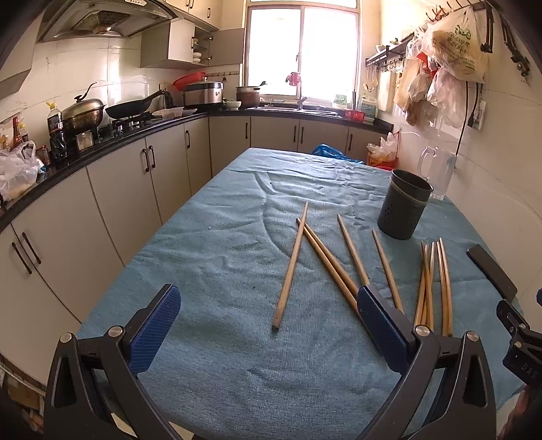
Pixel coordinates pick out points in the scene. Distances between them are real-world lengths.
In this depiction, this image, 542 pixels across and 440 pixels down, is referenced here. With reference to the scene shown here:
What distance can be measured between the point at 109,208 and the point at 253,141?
1156 mm

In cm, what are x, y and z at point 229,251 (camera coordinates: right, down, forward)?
(-5.2, 3.3, 26.7)

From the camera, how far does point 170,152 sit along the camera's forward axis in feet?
3.666

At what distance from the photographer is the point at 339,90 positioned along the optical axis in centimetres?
166.3

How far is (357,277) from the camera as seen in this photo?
0.242m

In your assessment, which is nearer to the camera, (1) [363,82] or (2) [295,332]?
(2) [295,332]

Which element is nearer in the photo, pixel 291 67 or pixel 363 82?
pixel 363 82

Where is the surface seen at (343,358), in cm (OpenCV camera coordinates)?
(6.8, 12.2, 15.3)

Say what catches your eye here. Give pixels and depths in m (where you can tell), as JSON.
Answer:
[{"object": "wok", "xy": [132, 108], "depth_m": 0.899}, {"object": "window", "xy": [301, 51]}, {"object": "dark counter", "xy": [101, 149], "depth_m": 0.613}, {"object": "lidded pot", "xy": [83, 113]}]

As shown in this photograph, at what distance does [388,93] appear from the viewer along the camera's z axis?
1195 millimetres

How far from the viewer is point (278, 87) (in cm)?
178.0

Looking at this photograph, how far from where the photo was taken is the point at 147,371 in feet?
0.411

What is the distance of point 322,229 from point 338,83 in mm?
2014

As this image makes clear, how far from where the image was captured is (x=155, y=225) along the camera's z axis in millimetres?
1111

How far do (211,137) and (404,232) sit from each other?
1.632 meters

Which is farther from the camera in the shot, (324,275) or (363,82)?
(363,82)

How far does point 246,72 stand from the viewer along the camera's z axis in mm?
1706

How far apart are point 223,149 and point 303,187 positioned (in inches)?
53.92
